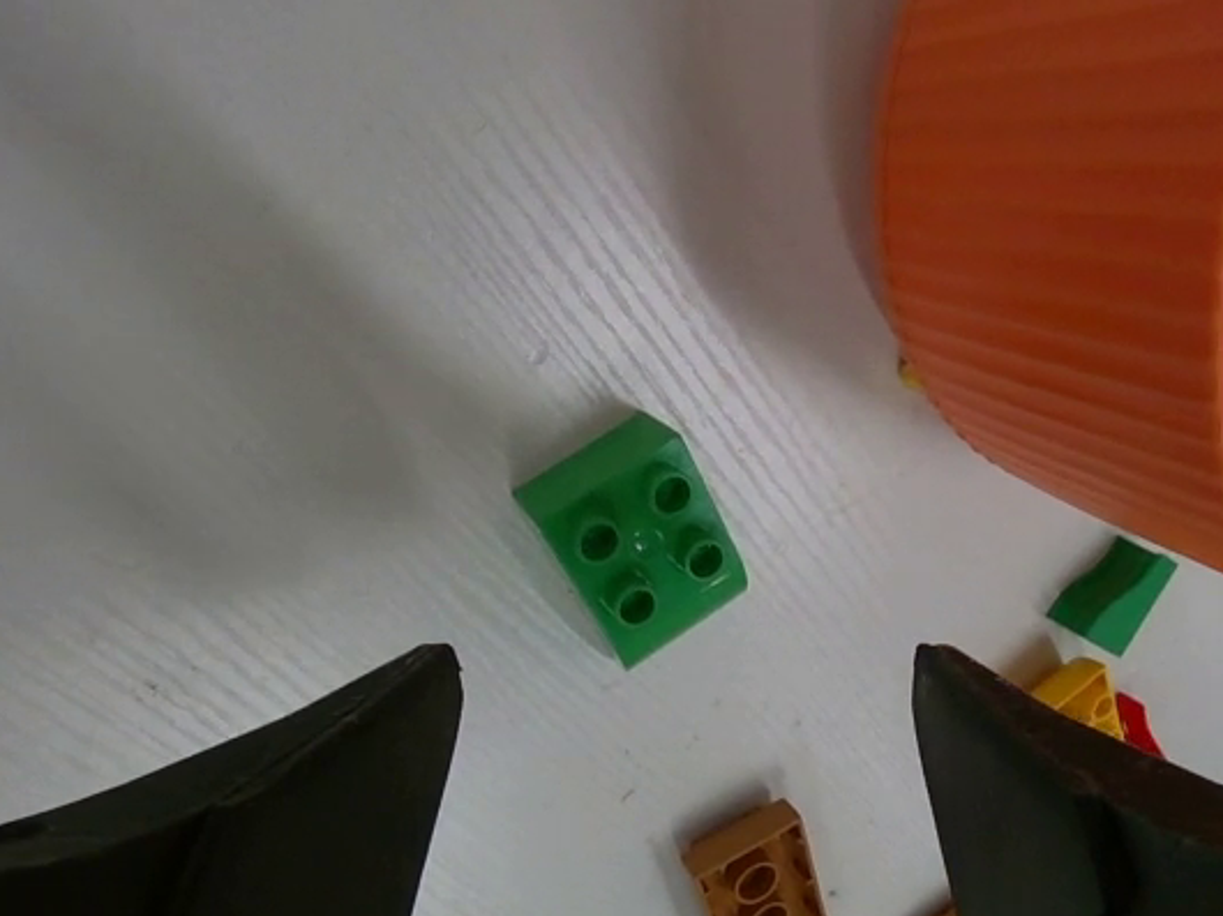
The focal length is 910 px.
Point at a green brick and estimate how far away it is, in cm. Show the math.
Pixel: (624, 508)
Endpoints: (585, 447), (698, 621)
Size in pixels = √((698 − 585)² + (621 − 447)²) = 207 px
Actual size ≈ 4.2 cm
Depth = focal length × actual size ÷ size in pixels = 910 × 4.2 ÷ 207 = 18.5 cm
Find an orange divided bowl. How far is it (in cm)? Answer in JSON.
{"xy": [1161, 213], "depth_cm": 11.0}
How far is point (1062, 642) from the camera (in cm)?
26.9
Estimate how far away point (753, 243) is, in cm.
17.9
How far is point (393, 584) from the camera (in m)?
0.172
